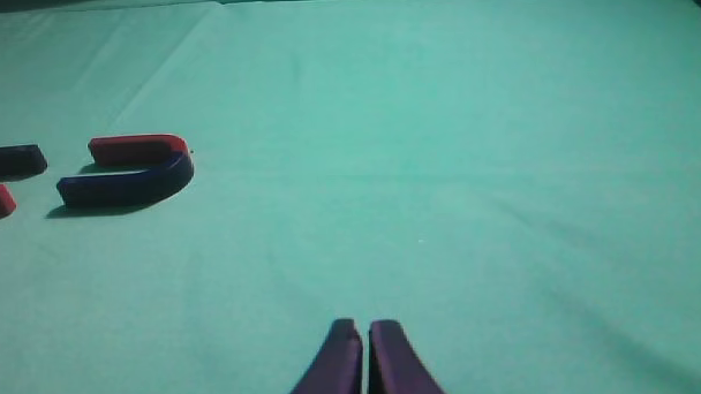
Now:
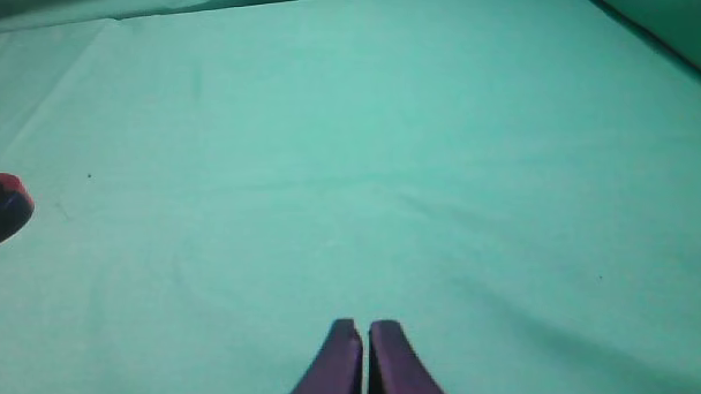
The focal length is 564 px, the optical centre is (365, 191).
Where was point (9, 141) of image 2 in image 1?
[120, 111]
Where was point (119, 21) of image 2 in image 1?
[224, 5]
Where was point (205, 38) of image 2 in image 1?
[305, 27]
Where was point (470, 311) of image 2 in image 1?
[563, 327]
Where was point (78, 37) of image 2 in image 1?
[186, 18]
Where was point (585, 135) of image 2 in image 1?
[697, 156]
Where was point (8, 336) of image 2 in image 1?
[112, 295]
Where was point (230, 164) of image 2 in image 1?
[323, 152]
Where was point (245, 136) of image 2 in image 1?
[339, 126]
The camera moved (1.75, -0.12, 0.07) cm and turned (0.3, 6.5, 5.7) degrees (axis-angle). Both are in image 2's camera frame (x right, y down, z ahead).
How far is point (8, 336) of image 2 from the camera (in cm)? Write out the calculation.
Match in image 1: (112, 295)
Lens distortion: small
Without the rotation = (112, 295) rotated by (-0.3, -6.5, -5.7) degrees = (43, 334)
Shift in x = 43 - 8 = 35 px
Pixels from centre = 43 - 365 = -322 px
Depth = (focal length × move right - pixels from centre × move ahead) / shift = (564 × 1.75 - (-322) × 0.07) / 35 = (987 - (-22.54)) / 35 = 1009.54 / 35 = 28.8 cm
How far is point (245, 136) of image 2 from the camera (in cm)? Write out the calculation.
Match in image 1: (339, 126)
Lens distortion: small
Without the rotation = (339, 126) rotated by (-0.3, -6.5, -5.7) degrees = (268, 134)
Shift in x = 268 - 245 = 23 px
Pixels from centre = 268 - 365 = -97 px
Depth = (focal length × move right - pixels from centre × move ahead) / shift = (564 × 1.75 - (-97) × 0.07) / 23 = (987 - (-6.79)) / 23 = 993.79 / 23 = 43.2 cm
